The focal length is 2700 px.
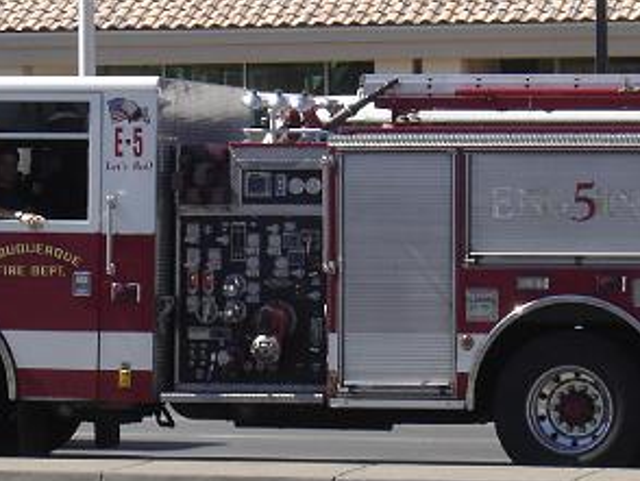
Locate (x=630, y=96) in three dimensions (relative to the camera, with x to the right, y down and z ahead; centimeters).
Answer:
(207, -96, 1800)

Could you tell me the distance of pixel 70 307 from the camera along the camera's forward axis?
18.3 meters

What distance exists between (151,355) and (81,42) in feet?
52.5

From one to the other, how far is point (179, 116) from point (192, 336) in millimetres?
1531

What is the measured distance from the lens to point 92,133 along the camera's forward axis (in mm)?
18227

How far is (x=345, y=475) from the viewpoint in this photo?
54.7 ft

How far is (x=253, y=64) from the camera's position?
39.5 m

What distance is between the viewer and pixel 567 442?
58.4 ft

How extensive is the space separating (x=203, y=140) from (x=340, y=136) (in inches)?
52.6

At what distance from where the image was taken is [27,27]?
129 feet

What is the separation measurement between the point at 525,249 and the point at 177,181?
2.41m

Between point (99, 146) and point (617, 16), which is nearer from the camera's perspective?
point (99, 146)

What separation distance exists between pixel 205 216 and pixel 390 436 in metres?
5.63

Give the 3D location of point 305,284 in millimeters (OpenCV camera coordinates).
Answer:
(-96, 294, 18274)

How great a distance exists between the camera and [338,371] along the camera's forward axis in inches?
708

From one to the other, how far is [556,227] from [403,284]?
1.09 meters

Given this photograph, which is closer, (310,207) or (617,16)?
(310,207)

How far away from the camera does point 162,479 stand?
16.8 metres

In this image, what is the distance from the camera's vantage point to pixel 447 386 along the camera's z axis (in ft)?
58.7

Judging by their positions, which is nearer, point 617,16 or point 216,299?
point 216,299

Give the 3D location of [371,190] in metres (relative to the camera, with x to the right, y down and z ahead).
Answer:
(0.34, -0.33, 18.02)
